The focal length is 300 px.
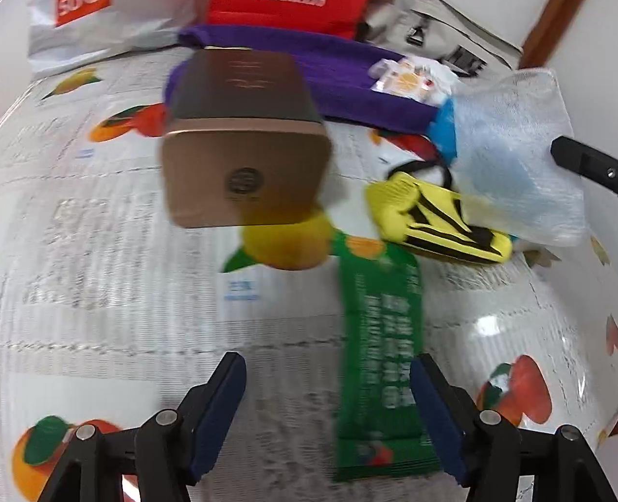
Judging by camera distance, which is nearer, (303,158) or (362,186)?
(303,158)

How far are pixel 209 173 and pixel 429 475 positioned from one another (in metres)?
0.177

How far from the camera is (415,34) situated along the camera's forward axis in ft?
1.234

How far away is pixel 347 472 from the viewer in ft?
0.329

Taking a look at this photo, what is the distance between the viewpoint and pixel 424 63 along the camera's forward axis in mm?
292

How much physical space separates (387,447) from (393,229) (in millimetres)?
114

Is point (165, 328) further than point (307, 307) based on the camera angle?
No

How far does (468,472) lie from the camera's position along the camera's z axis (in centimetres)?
5.0

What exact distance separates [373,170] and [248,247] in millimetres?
124

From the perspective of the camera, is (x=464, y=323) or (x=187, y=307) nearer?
(x=187, y=307)

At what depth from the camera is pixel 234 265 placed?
14.9 cm

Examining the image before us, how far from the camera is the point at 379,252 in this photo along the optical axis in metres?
0.161

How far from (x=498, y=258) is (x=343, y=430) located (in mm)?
154

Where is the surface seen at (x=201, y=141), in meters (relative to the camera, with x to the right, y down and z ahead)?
(-0.046, -0.047, 0.116)

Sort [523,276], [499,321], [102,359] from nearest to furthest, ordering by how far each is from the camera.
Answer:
1. [102,359]
2. [499,321]
3. [523,276]

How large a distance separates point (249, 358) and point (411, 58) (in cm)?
36.6

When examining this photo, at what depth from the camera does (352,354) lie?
129mm

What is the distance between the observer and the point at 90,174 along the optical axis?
0.161m

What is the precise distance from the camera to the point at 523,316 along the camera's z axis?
17.9cm

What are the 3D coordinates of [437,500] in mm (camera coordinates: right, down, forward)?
(61, 118, 95)

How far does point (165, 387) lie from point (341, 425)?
0.255 feet

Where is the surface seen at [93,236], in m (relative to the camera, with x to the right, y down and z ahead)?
(-0.122, -0.012, 0.137)

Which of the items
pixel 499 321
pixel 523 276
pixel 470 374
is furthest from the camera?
pixel 523 276
